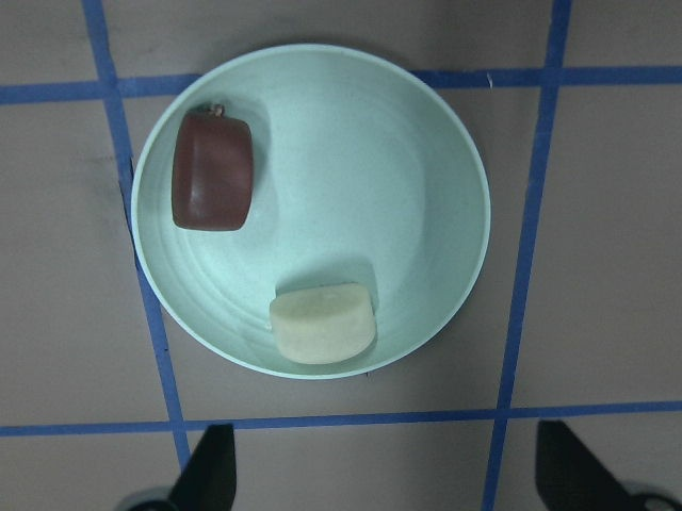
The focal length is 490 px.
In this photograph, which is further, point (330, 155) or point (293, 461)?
point (293, 461)

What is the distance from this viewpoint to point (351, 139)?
26.4 cm

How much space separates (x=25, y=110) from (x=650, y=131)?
0.335m

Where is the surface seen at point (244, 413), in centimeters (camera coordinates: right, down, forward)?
(-7.2, 11.4, 35.2)

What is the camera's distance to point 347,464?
378 mm

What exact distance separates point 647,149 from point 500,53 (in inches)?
4.07

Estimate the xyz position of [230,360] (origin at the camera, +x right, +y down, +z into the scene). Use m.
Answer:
(-0.070, 0.064, 0.299)

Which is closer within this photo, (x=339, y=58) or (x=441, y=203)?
(x=339, y=58)

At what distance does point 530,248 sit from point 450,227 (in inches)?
2.22

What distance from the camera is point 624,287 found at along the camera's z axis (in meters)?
0.316

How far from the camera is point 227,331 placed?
0.301 meters

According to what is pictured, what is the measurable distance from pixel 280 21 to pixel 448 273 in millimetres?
165

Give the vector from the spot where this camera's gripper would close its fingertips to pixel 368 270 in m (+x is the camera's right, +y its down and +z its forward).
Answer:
(0.002, -0.049, 0.139)

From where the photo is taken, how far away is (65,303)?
1.004 feet

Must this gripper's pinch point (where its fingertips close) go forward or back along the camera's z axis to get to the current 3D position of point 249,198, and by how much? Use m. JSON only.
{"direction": "forward", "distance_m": 0.075}

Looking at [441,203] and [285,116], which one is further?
[441,203]

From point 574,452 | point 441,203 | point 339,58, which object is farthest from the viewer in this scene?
point 441,203

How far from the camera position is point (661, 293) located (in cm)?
31.9

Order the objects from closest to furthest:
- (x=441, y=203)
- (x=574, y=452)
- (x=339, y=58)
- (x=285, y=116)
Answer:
(x=574, y=452)
(x=339, y=58)
(x=285, y=116)
(x=441, y=203)

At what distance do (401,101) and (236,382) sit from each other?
21.5cm

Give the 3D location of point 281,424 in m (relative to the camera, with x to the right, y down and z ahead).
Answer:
(-0.046, 0.123, 0.358)

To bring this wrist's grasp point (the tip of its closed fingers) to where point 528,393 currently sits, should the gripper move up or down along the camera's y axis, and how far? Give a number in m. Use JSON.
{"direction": "down", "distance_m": 0.041}

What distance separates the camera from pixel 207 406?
0.347 metres

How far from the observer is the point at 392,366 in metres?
0.338

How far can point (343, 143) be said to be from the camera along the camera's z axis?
26.5 cm

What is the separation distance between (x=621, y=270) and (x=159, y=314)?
29.3cm

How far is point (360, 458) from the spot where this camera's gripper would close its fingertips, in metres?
0.236
